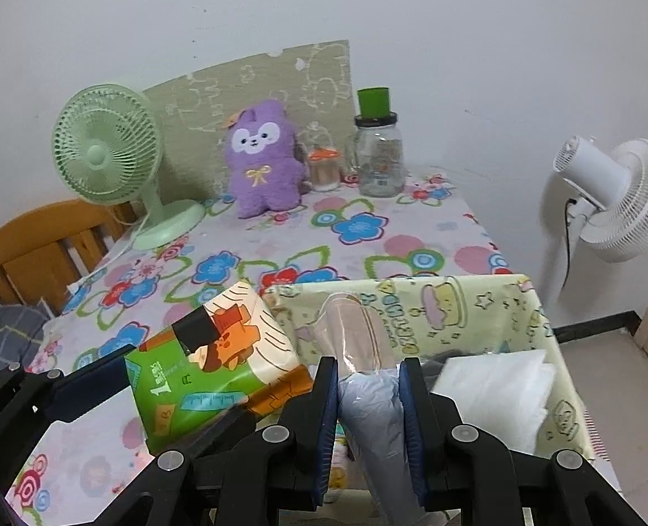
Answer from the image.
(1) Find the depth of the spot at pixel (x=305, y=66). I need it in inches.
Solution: approx. 23.0 in
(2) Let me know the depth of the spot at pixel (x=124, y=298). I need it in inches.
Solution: approx. 18.7 in
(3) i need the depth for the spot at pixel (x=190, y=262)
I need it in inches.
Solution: approx. 20.4 in
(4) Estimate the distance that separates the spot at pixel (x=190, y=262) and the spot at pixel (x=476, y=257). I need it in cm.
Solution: approx. 41.8 cm
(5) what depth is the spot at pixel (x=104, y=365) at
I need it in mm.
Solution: approx. 126 mm
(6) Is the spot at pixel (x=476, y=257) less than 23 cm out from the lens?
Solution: no
